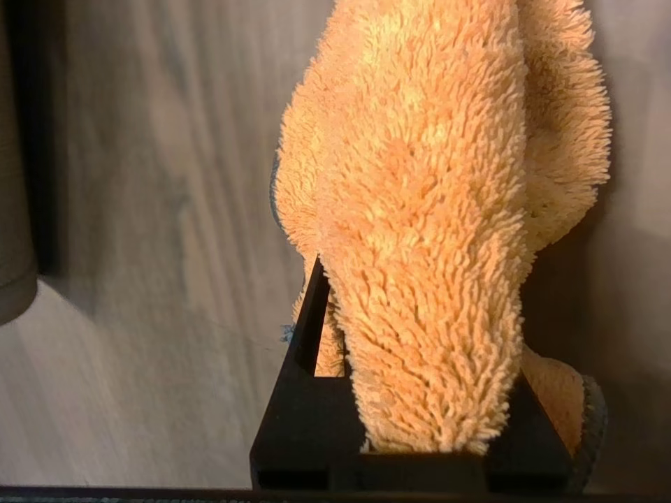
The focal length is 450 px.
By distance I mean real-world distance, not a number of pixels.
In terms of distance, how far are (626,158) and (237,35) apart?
0.117 metres

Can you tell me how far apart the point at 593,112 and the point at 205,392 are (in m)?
0.237

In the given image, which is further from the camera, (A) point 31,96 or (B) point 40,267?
(B) point 40,267

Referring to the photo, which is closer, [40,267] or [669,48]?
[669,48]

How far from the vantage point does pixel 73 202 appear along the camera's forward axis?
25.1 cm

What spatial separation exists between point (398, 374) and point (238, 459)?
9.43 inches

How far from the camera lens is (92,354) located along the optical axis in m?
0.328

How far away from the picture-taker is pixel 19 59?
0.223m

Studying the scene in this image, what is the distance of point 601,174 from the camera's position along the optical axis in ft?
0.299

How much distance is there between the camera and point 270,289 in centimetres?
18.7

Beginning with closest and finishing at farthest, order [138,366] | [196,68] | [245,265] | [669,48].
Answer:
[669,48] → [196,68] → [245,265] → [138,366]

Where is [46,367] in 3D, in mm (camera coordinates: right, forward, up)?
(-252, 398, -101)

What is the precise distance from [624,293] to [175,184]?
0.169 m

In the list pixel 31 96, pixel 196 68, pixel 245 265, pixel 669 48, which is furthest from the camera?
pixel 31 96

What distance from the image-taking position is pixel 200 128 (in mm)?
171

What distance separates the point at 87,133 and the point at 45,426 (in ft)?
1.324

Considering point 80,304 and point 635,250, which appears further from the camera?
point 80,304

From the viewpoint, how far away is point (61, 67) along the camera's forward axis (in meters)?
0.206

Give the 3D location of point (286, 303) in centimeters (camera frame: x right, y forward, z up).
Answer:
(-2.0, 18.6, -2.2)

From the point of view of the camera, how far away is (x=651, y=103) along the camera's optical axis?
0.090 metres

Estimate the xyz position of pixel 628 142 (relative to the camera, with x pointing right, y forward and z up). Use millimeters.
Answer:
(64, 95, 24)

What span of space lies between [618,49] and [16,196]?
276mm

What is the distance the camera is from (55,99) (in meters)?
0.219
